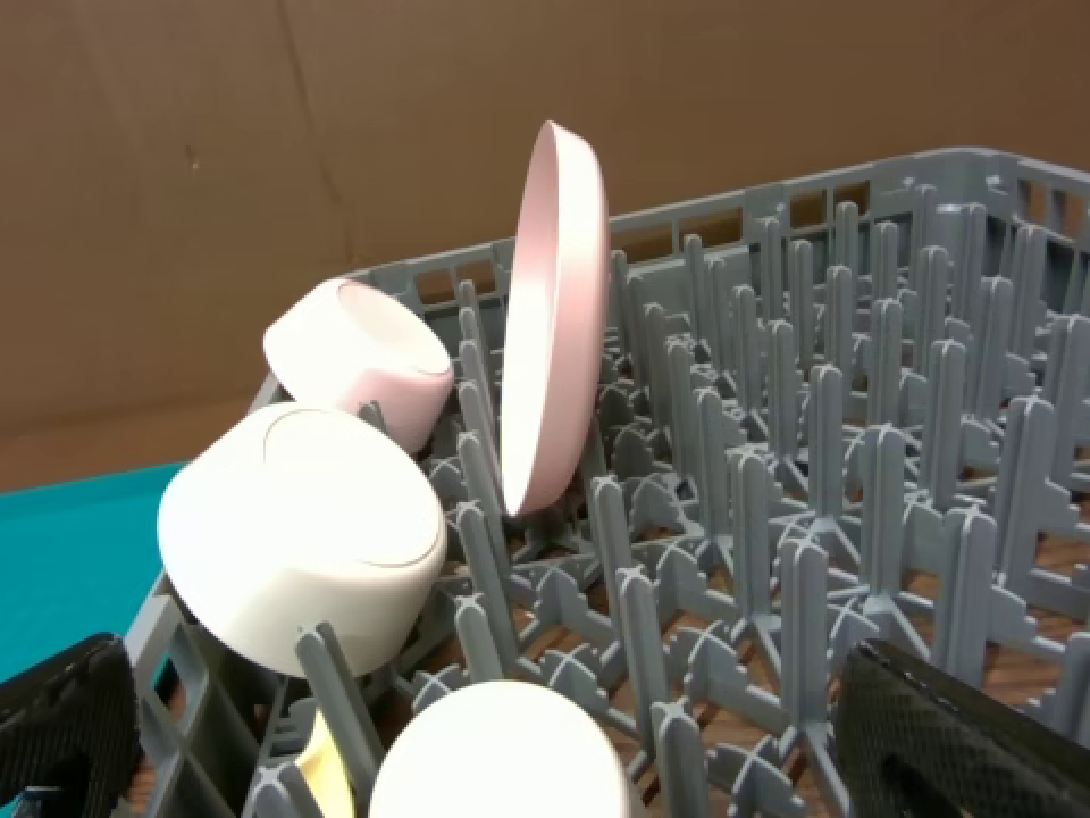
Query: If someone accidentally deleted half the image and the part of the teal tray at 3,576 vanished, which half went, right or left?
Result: left
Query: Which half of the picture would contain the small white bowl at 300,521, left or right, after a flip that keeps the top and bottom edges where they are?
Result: right
